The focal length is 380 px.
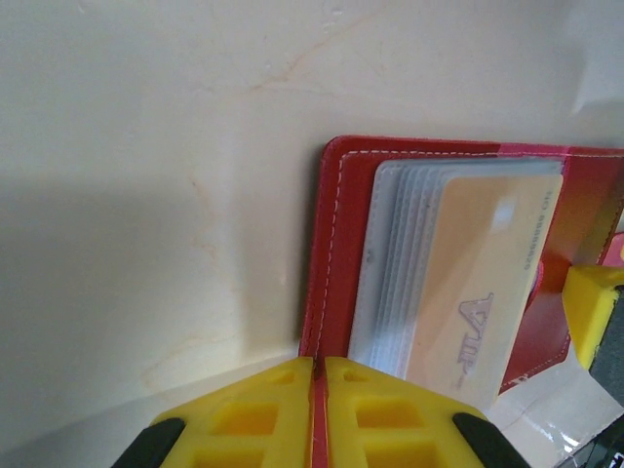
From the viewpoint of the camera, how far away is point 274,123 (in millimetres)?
73

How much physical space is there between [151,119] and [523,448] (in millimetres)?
265

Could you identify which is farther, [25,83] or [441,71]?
[441,71]

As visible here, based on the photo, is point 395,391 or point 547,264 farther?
point 547,264

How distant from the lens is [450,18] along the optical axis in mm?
87

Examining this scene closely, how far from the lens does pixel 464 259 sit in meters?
0.096

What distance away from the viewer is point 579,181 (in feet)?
0.447

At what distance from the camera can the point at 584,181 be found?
0.138 m

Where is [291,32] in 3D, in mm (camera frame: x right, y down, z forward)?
(-4, -36, 68)

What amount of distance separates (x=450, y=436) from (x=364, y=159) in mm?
52

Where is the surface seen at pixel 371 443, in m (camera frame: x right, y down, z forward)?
(0.009, 0.032, 0.058)

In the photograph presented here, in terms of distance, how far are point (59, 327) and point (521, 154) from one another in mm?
120

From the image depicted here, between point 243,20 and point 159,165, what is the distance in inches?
1.10

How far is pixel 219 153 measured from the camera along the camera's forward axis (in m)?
0.069

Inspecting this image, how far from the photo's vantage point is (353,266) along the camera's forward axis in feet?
0.283

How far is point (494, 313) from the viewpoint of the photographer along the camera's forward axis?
11.2 cm

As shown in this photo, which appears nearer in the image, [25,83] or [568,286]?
[25,83]
